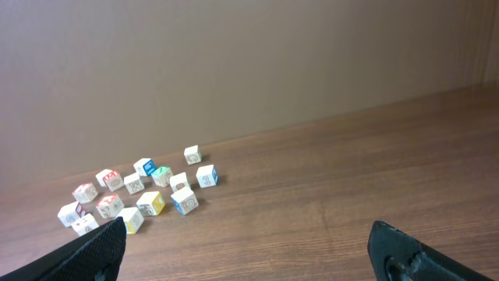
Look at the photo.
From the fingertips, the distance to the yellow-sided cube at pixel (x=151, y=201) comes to 36.7 cm.
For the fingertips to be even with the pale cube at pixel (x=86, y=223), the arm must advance 24.0 cm.
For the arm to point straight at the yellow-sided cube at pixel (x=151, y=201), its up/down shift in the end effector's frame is 19.6 cm down.
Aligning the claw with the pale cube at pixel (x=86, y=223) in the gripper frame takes 26.2 cm to the left and 22.1 cm down.
